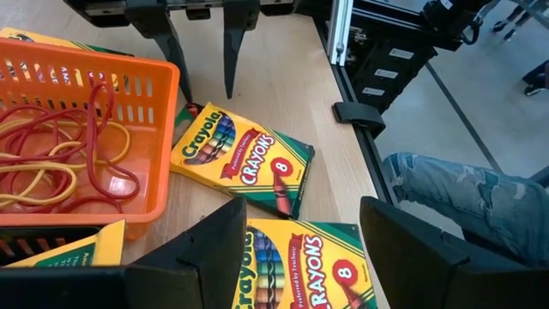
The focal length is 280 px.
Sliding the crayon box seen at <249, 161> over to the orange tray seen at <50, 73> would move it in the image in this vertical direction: up.
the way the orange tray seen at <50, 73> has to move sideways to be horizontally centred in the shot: right.
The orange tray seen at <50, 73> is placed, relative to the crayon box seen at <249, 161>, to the left in this shot.
